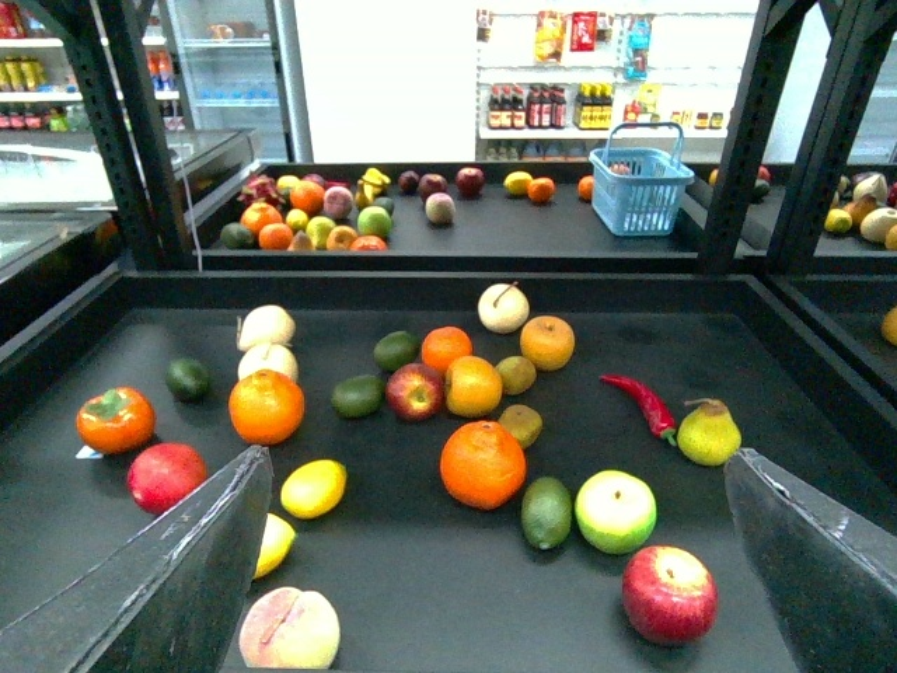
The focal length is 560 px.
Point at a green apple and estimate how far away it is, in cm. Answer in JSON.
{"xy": [615, 512], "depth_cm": 58.0}
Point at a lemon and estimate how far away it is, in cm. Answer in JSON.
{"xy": [313, 488], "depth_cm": 62.0}
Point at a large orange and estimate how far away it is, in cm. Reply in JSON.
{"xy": [481, 464], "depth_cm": 61.6}
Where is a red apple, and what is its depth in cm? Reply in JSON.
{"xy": [670, 593], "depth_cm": 48.6}
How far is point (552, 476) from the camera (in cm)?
69.3
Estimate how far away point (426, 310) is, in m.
1.068
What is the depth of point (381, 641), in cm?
51.5
